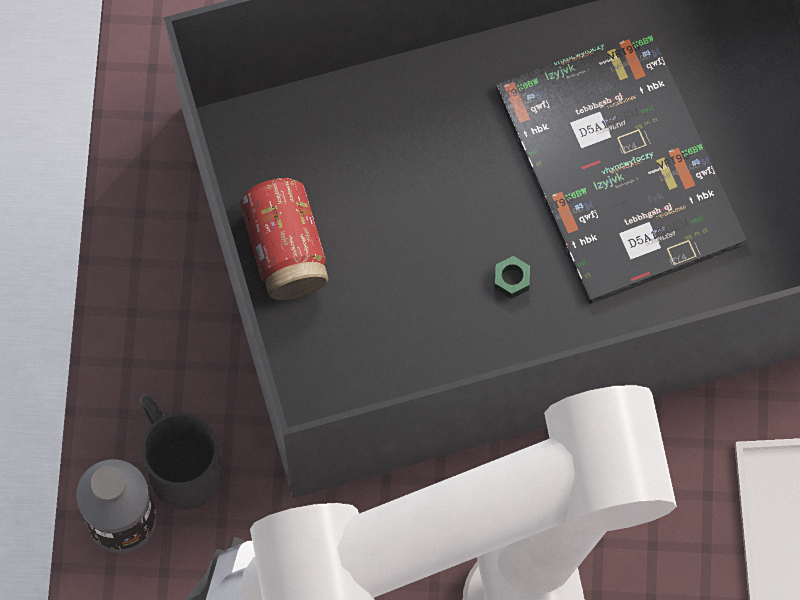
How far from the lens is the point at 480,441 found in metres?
2.79

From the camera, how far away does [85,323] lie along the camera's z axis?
9.324 ft

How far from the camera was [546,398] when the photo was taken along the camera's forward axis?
2713 mm

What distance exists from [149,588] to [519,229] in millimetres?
484

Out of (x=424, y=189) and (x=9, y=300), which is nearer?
(x=424, y=189)

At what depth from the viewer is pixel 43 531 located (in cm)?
355.5

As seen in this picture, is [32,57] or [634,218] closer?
[634,218]

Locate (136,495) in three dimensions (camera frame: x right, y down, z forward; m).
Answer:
(-0.233, 0.173, 2.682)

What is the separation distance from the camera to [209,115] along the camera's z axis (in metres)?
2.90

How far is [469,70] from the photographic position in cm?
291.5

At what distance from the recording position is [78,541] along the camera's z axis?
2.78m

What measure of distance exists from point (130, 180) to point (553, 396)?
0.47 metres

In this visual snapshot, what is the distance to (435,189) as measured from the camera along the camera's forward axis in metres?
2.88

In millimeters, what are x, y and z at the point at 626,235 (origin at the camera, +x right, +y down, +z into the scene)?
(212, -60, 2848)

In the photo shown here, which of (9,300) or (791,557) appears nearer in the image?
(791,557)

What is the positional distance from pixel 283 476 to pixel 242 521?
56mm

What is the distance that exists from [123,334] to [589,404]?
701 mm
